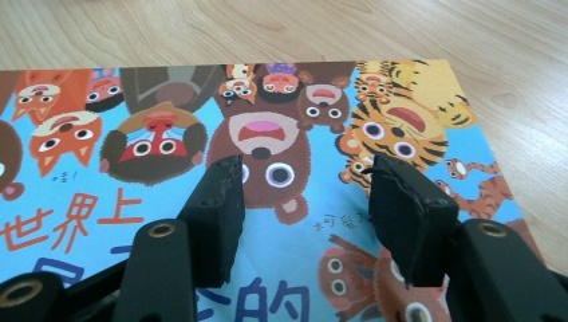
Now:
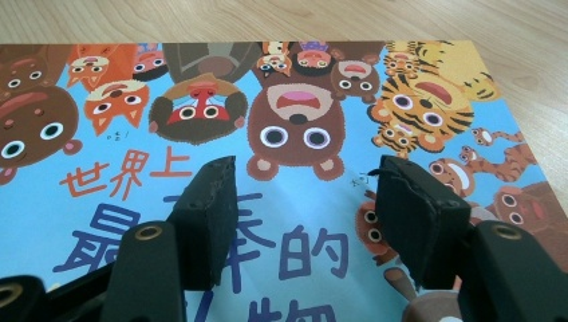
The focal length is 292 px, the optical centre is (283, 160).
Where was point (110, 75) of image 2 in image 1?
[60, 106]
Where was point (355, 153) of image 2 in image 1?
[321, 191]
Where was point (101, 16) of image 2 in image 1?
[61, 34]
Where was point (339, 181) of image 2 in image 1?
[302, 225]
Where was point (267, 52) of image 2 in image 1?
[231, 77]
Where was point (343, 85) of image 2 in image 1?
[311, 112]
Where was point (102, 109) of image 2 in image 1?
[49, 145]
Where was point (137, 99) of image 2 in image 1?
[88, 134]
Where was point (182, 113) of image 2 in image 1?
[137, 149]
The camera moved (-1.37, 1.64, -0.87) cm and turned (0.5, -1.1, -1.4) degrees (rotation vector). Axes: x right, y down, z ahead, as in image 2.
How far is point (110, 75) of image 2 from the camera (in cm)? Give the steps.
In image 1: (60, 106)
Lens distortion: small
Corrected for the turn = (60, 106) rotated by (-0.5, 1.1, 1.4) degrees = (70, 104)
Disparity in x = 70 - 110 = -40 px
Pixels from centre = 70 - 283 = -213 px
Depth = (focal length * move right - pixels from centre * move ahead) / disparity = (292 * (-1.37) - (-213) * (-0.87)) / (-40) = (-400.04 - 185.31) / (-40) = -585.35 / (-40) = 14.6 cm
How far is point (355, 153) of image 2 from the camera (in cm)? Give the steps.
In image 1: (321, 191)
Lens distortion: small
Corrected for the turn = (321, 191) rotated by (-0.5, 1.1, 1.4) degrees = (326, 195)
Disparity in y = 195 - 153 = 42 px
Pixels from centre = 195 - 160 = 35 px
Depth = (focal length * move down - pixels from centre * move ahead) / disparity = (292 * 1.64 - 35 * (-0.87)) / 42 = (478.88 - (-30.45)) / 42 = 509.33 / 42 = 12.1 cm
